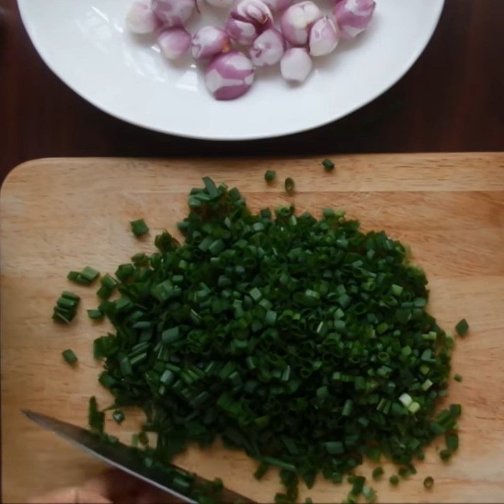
Based on this photo, what's the distance between the chopped green onion at [95, 416] and the spot at [169, 391]?
4.5 centimeters.
From where this photo was taken, how far away is the chopped green onion at [95, 416]?
54.1 centimeters.
Need depth of the spot at [57, 412] from the camera.
54.6 centimeters.
How far is the spot at [496, 101] located from the spot at [484, 192]?
5.6 centimeters.
Is the spot at [169, 391] less than 37 centimeters out from the lens? Return a boolean.
False
what depth is the spot at [484, 192] at
55.3 centimeters.
Could you check if the spot at [496, 101] is closer to the camera than 80 centimeters? Return a boolean.
True
